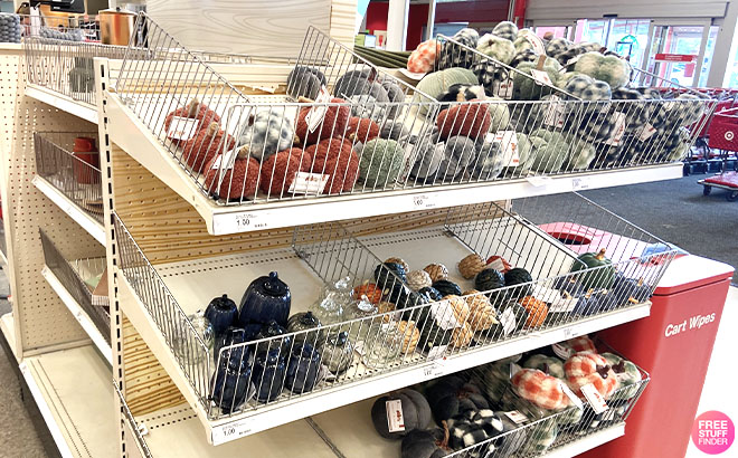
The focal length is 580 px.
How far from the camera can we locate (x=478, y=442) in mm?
1467

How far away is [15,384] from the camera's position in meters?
2.56

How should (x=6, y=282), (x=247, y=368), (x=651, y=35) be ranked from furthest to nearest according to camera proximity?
(x=651, y=35) → (x=6, y=282) → (x=247, y=368)

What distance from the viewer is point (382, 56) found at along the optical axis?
2045 millimetres

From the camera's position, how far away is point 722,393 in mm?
2709

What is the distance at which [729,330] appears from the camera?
335cm

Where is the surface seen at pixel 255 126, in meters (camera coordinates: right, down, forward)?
(-0.20, -0.18, 1.03)

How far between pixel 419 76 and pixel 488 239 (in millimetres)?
636

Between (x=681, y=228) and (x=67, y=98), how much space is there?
18.4 ft

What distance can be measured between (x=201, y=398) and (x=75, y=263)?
54.6 inches

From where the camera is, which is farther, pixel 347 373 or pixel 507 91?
pixel 507 91

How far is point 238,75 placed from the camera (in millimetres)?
1586

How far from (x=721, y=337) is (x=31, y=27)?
3.70 meters

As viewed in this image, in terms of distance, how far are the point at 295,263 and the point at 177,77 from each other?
598 mm

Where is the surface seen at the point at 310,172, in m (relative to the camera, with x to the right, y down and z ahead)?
(-0.11, -0.10, 1.06)

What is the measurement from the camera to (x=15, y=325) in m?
2.33

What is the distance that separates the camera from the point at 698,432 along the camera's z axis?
2.48m

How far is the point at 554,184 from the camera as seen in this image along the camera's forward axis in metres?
1.44

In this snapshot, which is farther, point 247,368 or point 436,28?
point 436,28

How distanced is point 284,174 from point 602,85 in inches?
36.8

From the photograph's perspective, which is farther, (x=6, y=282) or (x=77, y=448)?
(x=6, y=282)

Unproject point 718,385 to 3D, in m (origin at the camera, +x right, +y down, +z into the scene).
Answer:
(1.68, 0.76, 2.78)

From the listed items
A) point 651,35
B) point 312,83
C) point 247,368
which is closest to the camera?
point 247,368
